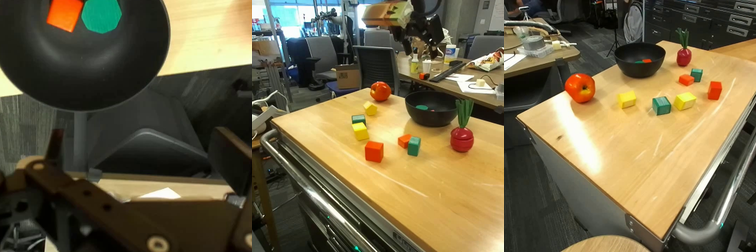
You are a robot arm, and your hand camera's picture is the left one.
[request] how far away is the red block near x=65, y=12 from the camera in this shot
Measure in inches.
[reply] 10.4 inches
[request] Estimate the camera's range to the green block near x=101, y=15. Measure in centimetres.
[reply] 25.9 centimetres
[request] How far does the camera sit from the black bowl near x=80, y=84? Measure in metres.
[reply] 0.318 metres
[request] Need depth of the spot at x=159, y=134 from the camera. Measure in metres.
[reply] 1.258 metres
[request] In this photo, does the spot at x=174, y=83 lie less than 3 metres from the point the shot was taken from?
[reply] Yes
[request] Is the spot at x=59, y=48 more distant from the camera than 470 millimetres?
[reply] No
